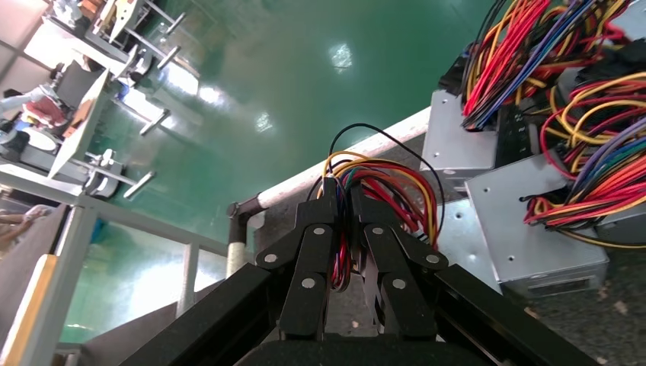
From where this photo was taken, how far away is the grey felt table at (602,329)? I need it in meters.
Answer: 0.297 m
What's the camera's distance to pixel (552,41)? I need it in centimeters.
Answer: 21.8 cm
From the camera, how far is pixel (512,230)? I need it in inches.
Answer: 9.6 in
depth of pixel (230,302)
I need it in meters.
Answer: 0.089 m
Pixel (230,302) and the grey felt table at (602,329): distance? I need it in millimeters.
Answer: 360 mm
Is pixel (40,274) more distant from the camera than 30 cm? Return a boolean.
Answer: true
